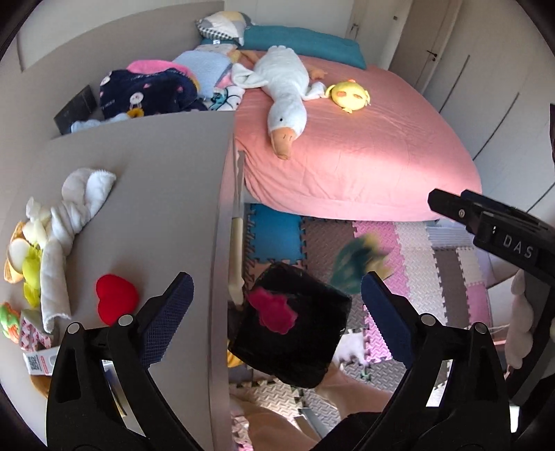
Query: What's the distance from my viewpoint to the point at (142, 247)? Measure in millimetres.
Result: 183
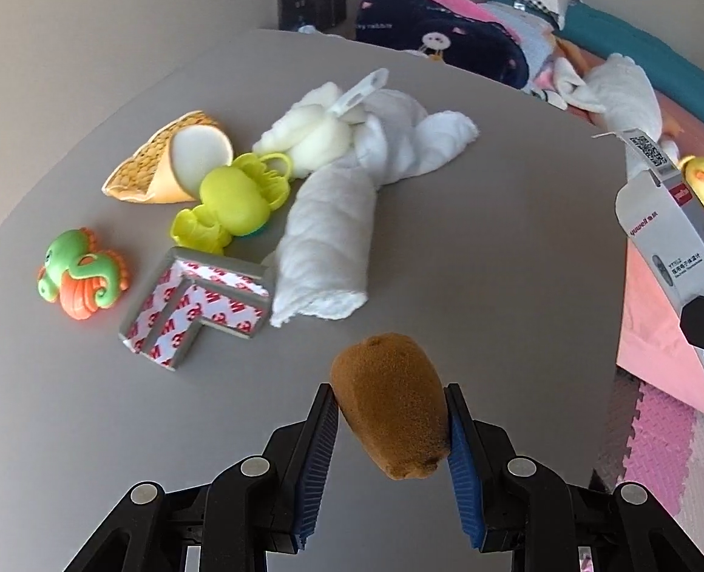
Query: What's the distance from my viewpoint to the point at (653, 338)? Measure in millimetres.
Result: 750
